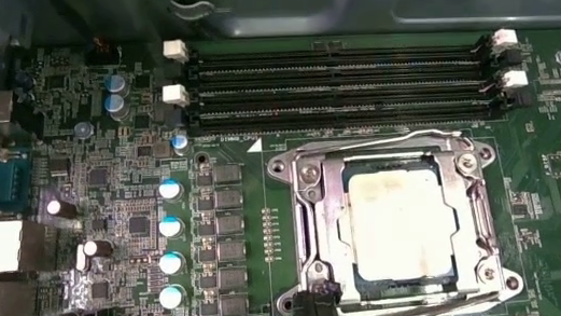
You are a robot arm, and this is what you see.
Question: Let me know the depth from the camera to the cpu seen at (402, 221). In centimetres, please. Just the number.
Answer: 17.6

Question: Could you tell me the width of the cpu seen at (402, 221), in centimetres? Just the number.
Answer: 4.5

